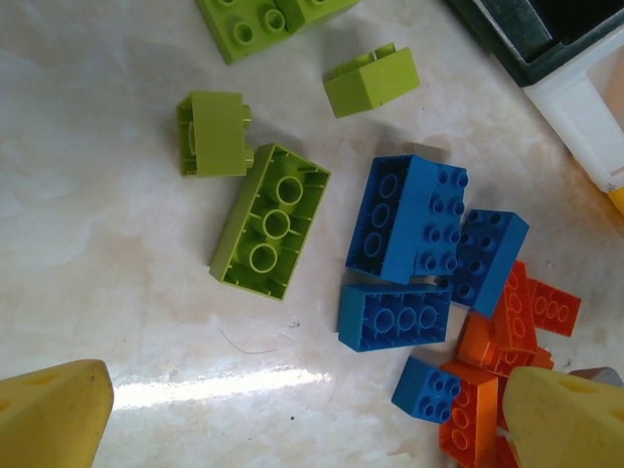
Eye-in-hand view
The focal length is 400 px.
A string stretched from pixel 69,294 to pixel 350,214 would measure 0.140 metres.
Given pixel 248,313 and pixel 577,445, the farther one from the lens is pixel 248,313.
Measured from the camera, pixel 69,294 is 0.158 metres away.
